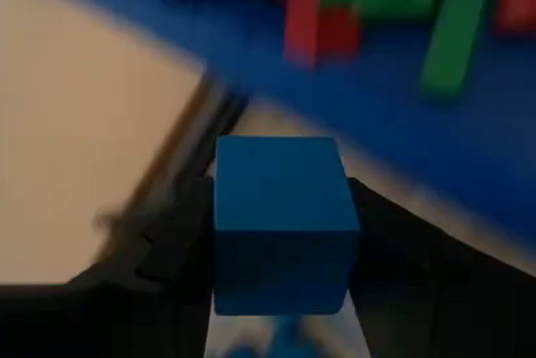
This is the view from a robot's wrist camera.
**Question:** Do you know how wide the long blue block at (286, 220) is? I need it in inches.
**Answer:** I'd say 1.1 inches.

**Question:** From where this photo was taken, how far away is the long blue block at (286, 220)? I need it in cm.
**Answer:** 8.2 centimetres from the camera.

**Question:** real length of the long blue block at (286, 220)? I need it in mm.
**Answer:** I'd put the long blue block at (286, 220) at 39 millimetres.

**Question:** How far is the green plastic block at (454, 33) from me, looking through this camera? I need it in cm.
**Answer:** Roughly 32.0 centimetres from the viewpoint.

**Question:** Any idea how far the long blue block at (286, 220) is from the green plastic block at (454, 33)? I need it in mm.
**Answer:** approx 295 millimetres

